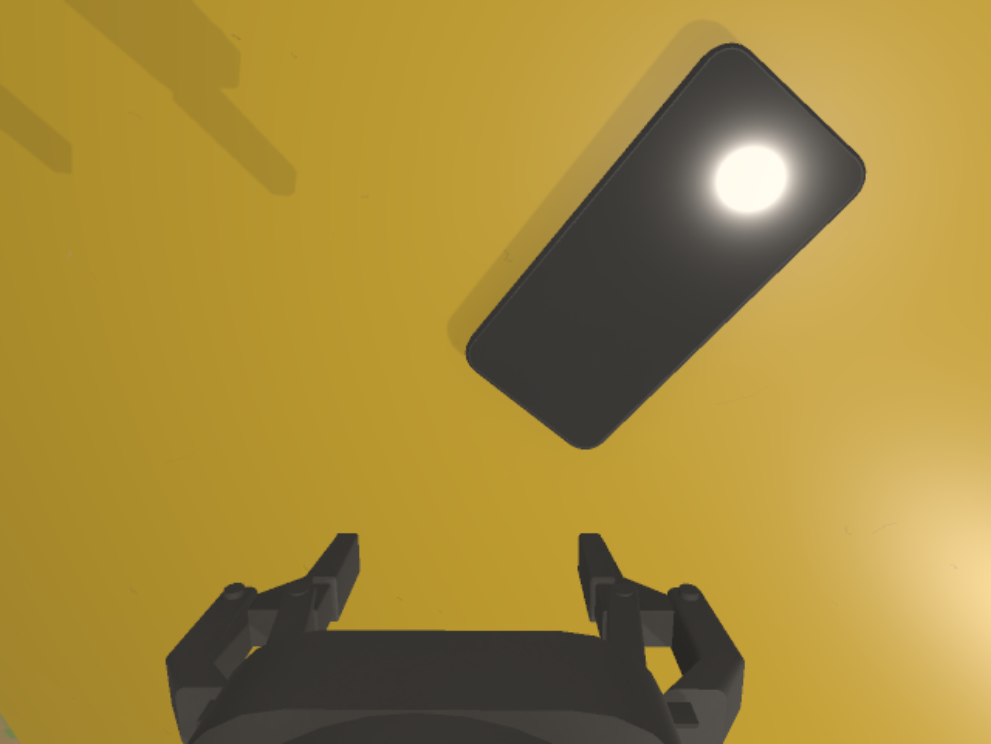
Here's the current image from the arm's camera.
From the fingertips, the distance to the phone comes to 126 millimeters.
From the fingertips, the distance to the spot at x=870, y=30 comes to 205 millimeters.
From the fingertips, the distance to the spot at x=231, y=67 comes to 189 millimeters.
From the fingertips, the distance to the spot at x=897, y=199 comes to 188 millimeters.
